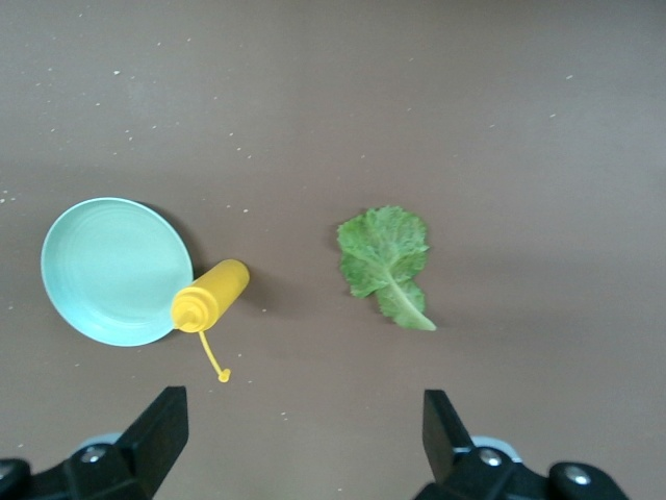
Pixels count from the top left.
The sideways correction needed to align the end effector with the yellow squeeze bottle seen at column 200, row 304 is 4.6 in to the left.
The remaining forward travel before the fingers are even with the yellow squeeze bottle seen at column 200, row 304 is 8.8 in.
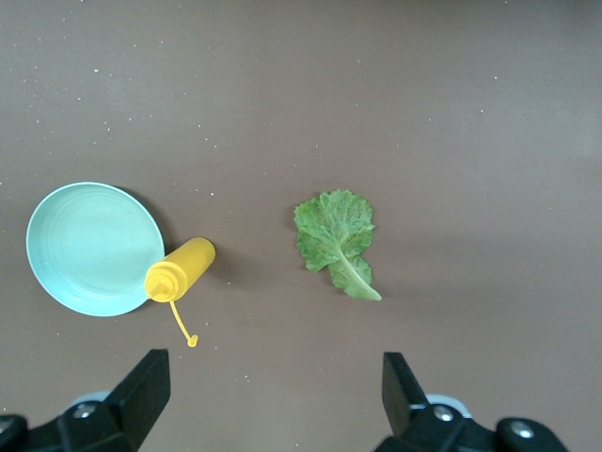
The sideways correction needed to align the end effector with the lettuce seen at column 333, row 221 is 2.2 in to the right.
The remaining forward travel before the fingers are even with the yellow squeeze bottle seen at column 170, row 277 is 9.0 in.
